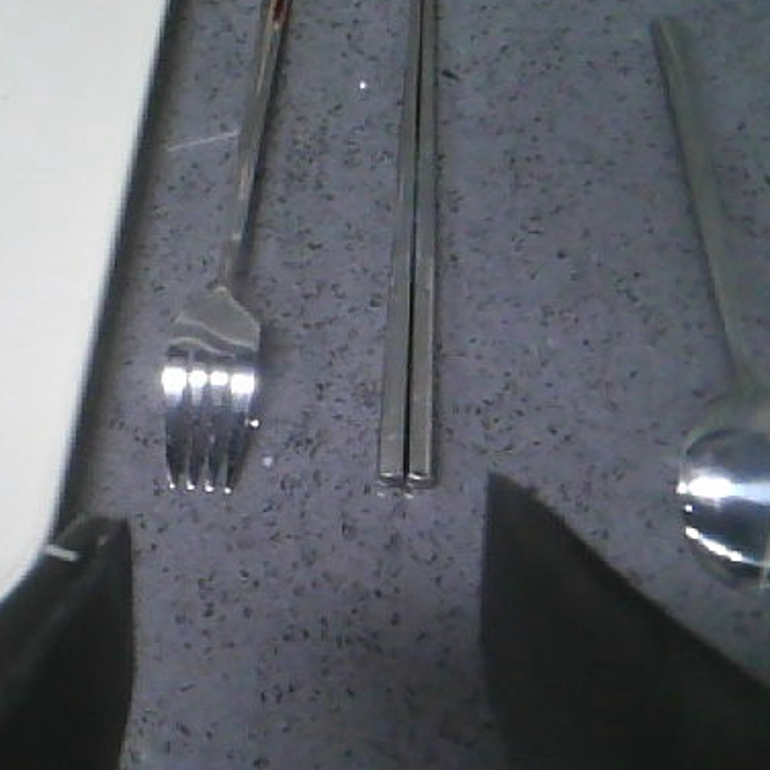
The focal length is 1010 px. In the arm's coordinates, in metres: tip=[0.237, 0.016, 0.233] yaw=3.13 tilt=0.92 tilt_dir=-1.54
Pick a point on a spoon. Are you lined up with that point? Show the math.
Spoon: at (756, 500)
Where the gripper would land if it went straight down: (357, 754)
Gap right in the picture ≈ 0.098 m
Gap up in the picture ≈ 0.054 m
Picture right, in the arm's axes = (cos(yaw), sin(yaw)) = (cos(3.13), sin(3.13)) = (-1.000, 0.012)
Picture up, in the arm's axes = (-sin(yaw), cos(yaw)) = (-0.012, -1.000)
Move = gap right × picture right + gap up × picture up = 0.098 × (-1.000, 0.012) + 0.054 × (-0.012, -1.000) = (-0.099, -0.053) m
New position = tip + move = (0.237, 0.016) + (-0.099, -0.053) = (0.138, -0.037) m
Length of the move = √((-0.099)² + (-0.053)²) = 0.112 m
Lined up (within 0.02 m)? 0.112 ≥ 0.02, so no
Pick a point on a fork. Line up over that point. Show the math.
Fork: at (209, 371)
Where the gripper would land if it went straight down: (357, 754)
Gap right in the picture ≈ -0.035 m
Gap up in the picture ≈ 0.095 m
Picture right, in the arm's axes = (cos(yaw), sin(yaw)) = (cos(3.13), sin(3.13)) = (-1.000, 0.012)
Picture up, in the arm's axes = (-sin(yaw), cos(yaw)) = (-0.012, -1.000)
Move = gap right × picture right + gap up × picture up = -0.035 × (-1.000, 0.012) + 0.095 × (-0.012, -1.000) = (0.034, -0.095) m
New position = tip + move = (0.237, 0.016) + (0.034, -0.095) = (0.271, -0.079) m
Length of the move = √(0.034² + (-0.095)²) = 0.101 m
Lined up already (within 0.02 m)? 0.101 ≥ 0.02, so no
